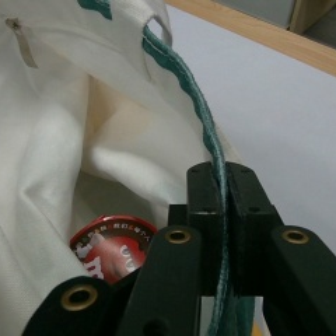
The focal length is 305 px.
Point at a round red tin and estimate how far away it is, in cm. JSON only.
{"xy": [108, 248], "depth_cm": 17.2}
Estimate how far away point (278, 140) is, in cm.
32.1
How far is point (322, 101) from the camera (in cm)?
35.8
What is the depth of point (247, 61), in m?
0.408
